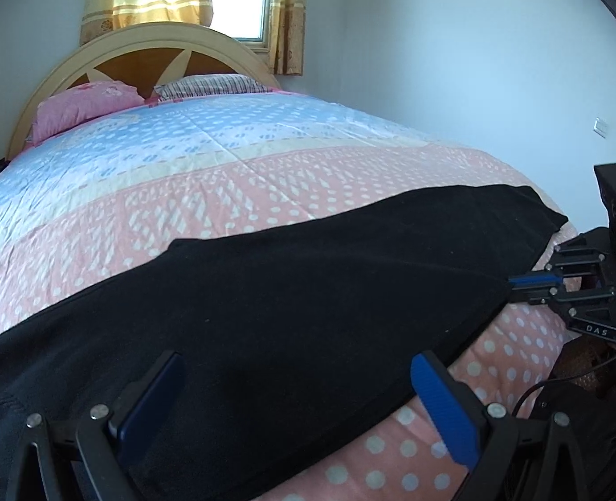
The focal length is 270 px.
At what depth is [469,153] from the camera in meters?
0.63

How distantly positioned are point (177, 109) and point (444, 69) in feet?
5.03

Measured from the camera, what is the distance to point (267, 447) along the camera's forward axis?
0.309 ft

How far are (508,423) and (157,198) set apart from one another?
1.112ft

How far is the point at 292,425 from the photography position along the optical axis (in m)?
0.10

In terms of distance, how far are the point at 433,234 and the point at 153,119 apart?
87.5 centimetres

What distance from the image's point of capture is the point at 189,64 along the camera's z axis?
129.2 cm

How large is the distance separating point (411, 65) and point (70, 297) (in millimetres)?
2053

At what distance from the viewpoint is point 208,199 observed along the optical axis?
0.921 ft

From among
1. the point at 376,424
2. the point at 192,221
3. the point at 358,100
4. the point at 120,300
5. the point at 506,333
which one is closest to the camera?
the point at 376,424

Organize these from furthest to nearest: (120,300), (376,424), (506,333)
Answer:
(506,333)
(120,300)
(376,424)

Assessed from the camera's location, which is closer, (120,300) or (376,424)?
(376,424)

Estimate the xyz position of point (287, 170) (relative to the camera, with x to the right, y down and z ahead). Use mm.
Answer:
(-27, -110, 359)

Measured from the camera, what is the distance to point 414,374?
0.10 meters

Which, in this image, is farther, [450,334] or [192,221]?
[192,221]

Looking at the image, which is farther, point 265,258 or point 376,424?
point 265,258

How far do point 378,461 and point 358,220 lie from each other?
0.19 m

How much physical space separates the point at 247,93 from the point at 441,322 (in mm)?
1533

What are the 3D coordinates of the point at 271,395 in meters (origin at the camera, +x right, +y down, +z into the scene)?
(-0.017, 0.068, 0.114)

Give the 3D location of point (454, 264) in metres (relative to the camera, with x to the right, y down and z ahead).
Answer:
(0.125, 0.009, 0.208)

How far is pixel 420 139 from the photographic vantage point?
67.0cm

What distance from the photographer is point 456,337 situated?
0.504ft

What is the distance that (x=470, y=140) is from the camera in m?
1.32
